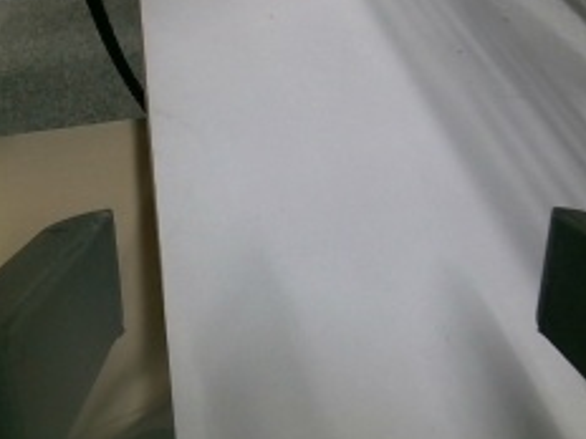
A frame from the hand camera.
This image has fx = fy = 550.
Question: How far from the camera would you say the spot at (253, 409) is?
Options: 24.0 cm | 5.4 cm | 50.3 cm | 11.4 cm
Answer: 11.4 cm

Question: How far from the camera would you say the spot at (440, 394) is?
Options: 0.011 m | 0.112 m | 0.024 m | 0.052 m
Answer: 0.112 m

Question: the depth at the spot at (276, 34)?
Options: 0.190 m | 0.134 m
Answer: 0.190 m

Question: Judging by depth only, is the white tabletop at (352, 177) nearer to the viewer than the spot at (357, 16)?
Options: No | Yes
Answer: Yes

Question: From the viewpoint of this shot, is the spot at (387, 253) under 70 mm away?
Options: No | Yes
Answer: No

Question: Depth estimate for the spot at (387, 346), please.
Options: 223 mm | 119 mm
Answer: 119 mm

